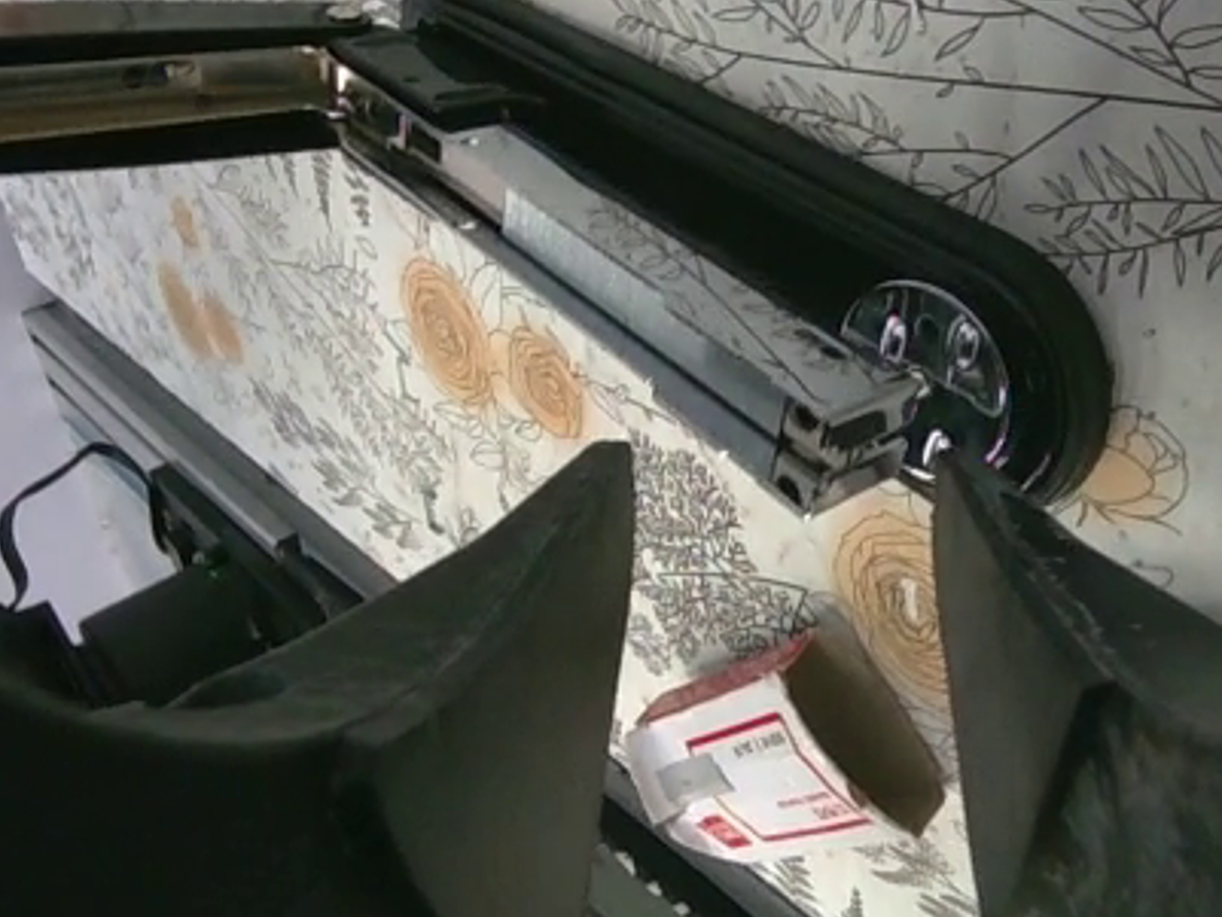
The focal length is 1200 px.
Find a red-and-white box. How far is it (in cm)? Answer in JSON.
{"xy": [781, 754], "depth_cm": 21.3}
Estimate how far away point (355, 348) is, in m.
0.338
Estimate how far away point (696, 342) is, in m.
0.159
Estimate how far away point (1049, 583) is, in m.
0.096
